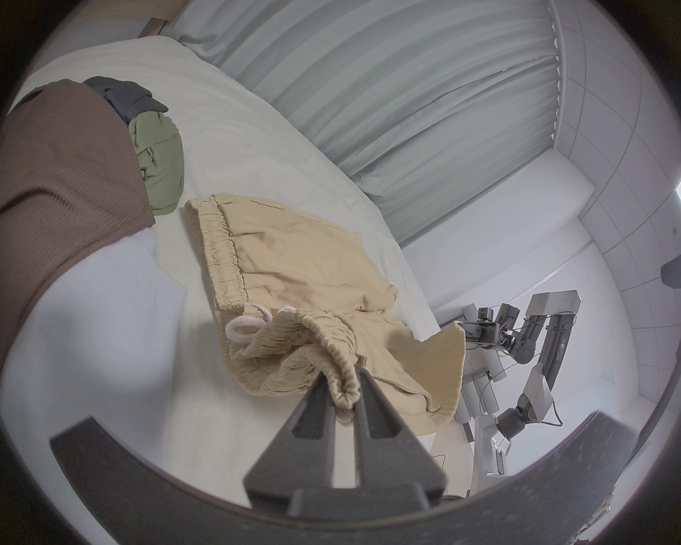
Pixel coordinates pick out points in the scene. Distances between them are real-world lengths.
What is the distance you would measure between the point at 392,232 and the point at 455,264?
2.712ft

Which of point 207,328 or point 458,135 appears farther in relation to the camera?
point 458,135

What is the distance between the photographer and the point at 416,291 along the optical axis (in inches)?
38.39

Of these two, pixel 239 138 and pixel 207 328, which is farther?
pixel 239 138

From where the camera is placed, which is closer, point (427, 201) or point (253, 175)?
point (253, 175)

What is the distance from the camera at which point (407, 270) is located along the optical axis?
3.571ft

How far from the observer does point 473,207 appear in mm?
1812

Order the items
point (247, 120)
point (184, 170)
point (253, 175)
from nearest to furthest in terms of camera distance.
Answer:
point (184, 170), point (253, 175), point (247, 120)

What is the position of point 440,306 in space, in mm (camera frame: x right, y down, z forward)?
(1403, 476, 2362)

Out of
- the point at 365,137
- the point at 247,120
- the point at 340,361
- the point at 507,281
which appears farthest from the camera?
the point at 507,281

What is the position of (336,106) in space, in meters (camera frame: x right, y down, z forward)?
(-0.020, -0.967, 0.843)

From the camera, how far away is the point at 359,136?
3.500 ft

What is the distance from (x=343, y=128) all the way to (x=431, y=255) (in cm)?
167.3

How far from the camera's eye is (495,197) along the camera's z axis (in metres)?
1.661

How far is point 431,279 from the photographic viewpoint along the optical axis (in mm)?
2039

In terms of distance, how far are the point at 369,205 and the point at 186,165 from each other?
119.5cm

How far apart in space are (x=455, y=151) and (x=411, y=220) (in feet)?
2.832

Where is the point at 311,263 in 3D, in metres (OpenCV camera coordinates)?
(-0.039, -0.013, 0.248)

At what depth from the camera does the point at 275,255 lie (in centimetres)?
19.9

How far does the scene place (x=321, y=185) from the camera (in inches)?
23.61

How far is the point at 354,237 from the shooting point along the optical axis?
0.522 m

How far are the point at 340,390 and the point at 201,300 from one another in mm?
143

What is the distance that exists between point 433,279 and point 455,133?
1.524 m
